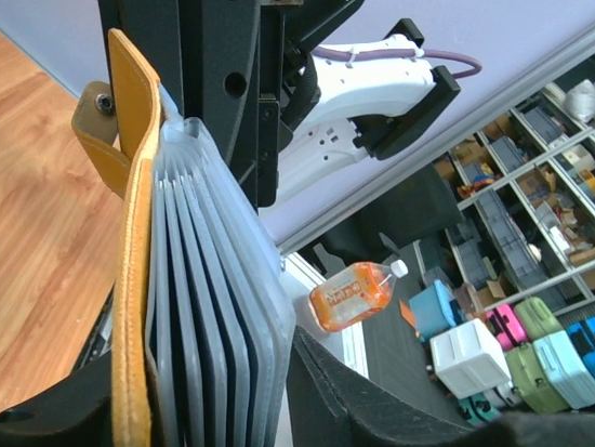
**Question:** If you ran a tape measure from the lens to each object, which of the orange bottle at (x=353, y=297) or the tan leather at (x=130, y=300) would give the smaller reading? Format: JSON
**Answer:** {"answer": "the tan leather"}

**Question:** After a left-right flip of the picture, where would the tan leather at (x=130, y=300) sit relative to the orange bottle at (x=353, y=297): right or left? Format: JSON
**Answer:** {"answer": "right"}

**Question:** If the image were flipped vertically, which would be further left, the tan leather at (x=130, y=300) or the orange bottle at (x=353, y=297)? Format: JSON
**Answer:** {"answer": "the tan leather"}

